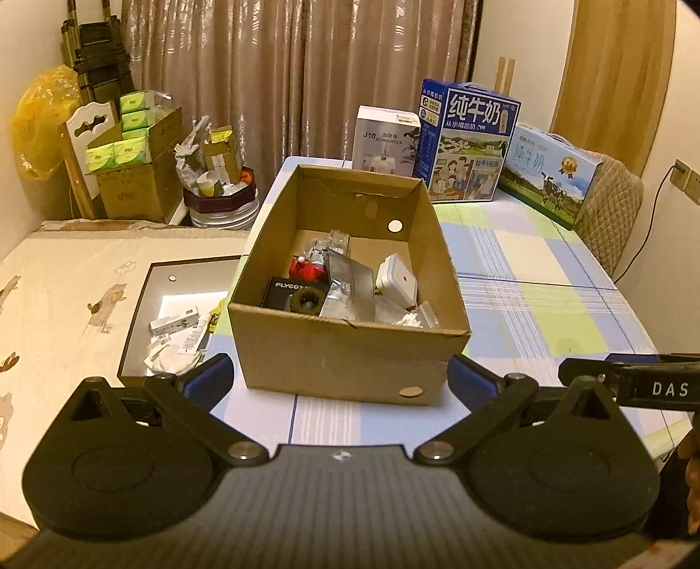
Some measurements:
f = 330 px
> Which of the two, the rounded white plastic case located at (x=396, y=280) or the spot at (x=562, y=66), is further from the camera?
The spot at (x=562, y=66)
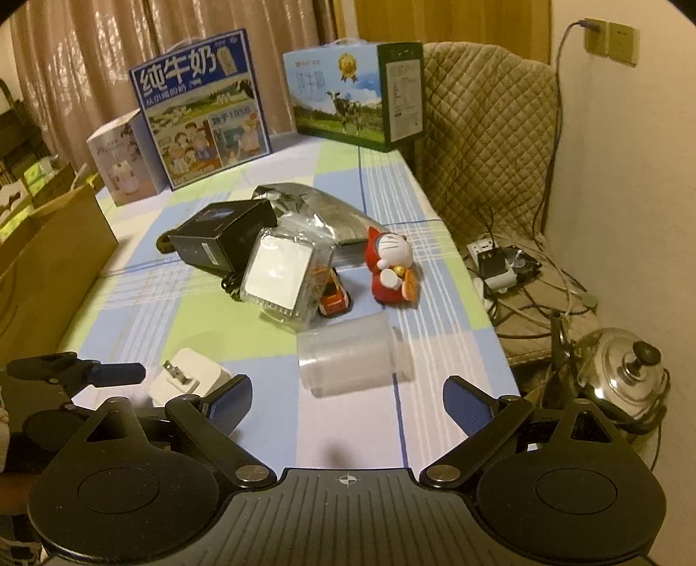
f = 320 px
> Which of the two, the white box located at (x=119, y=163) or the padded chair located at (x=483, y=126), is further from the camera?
The padded chair
